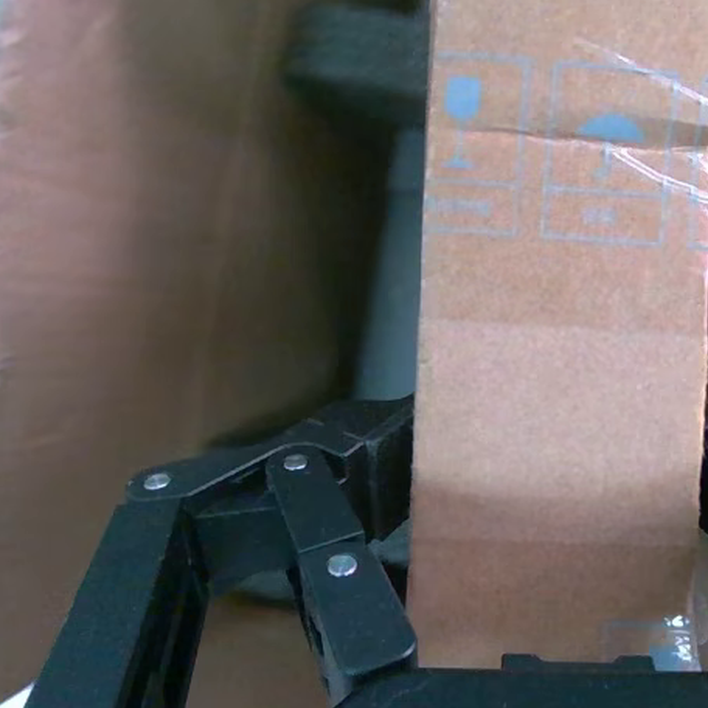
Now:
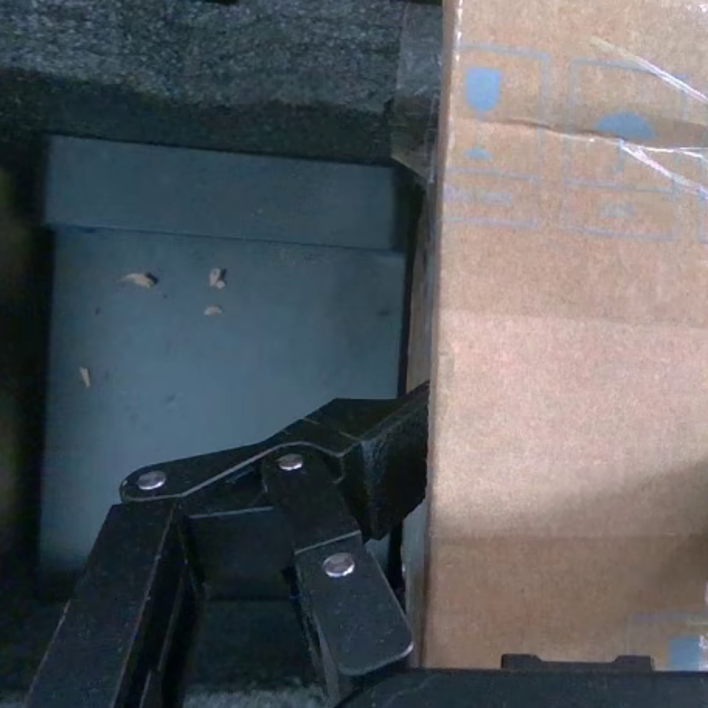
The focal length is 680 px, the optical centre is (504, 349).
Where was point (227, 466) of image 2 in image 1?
on the gripper
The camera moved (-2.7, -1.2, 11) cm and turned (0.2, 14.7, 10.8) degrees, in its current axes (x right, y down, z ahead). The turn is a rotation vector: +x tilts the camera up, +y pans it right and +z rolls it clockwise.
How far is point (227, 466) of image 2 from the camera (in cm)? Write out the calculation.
Match in image 1: it moves with the camera, so can't triangulate
Depth: about 10.8 cm
